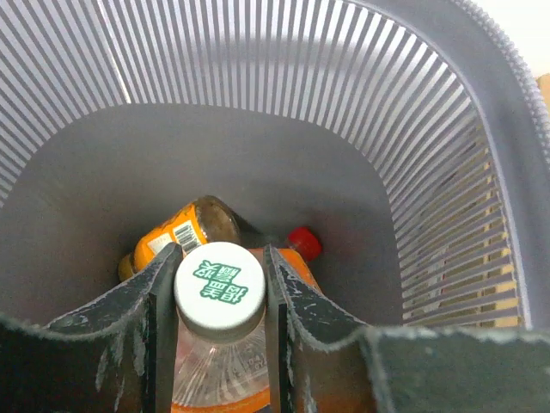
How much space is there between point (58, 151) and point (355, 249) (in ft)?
0.670

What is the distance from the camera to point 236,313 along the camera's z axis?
0.349 feet

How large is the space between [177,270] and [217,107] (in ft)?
0.531

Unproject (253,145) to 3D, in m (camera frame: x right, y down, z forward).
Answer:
(-0.016, -0.044, 0.270)

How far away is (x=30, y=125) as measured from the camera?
0.204 meters

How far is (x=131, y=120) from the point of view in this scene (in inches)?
9.88

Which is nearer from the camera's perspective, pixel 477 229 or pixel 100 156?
pixel 477 229

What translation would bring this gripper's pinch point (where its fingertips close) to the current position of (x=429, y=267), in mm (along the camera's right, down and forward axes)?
(89, 9, 25)

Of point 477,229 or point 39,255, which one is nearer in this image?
point 477,229

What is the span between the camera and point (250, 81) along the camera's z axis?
0.229 metres

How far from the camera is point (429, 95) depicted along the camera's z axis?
0.166 m

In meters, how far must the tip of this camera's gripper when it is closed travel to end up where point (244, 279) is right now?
0.037

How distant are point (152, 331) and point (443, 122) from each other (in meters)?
0.141

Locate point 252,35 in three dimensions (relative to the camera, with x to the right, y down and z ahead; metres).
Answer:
(-0.013, -0.092, 0.200)

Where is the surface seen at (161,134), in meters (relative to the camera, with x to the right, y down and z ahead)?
(-0.083, -0.052, 0.265)

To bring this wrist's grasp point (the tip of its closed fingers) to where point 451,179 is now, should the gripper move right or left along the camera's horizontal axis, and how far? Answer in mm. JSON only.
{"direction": "right", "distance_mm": 91}

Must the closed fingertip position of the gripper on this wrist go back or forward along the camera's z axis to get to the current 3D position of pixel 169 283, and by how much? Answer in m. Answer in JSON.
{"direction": "back", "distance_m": 0.050}

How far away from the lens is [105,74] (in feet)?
0.723

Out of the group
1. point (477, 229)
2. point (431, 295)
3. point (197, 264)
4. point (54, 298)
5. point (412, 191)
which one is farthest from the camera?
point (54, 298)

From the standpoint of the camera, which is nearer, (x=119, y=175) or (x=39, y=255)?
(x=39, y=255)

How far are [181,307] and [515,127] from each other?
12.0cm

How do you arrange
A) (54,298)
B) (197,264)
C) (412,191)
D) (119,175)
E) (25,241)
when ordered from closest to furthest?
(197,264) → (412,191) → (25,241) → (54,298) → (119,175)

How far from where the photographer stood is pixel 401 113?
0.185 metres

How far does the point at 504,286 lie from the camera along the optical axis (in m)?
0.122

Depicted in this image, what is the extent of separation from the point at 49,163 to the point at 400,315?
227 mm

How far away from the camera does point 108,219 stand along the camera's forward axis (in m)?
0.281

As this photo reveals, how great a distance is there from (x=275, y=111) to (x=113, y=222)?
154 mm
